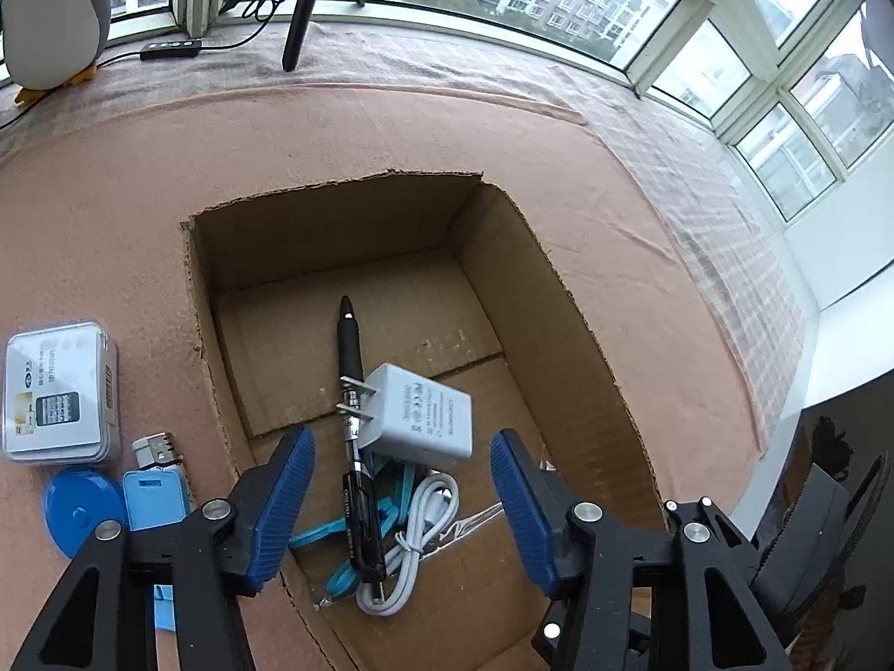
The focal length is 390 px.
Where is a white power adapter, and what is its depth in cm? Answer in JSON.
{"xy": [425, 418], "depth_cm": 16.4}
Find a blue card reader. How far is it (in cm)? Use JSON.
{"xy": [158, 488], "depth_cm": 13.7}
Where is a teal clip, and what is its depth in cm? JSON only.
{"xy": [321, 532], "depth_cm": 15.8}
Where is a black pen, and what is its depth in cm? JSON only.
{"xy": [351, 355], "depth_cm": 19.1}
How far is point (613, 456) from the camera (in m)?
0.182
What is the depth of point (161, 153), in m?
0.228
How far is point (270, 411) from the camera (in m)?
0.177
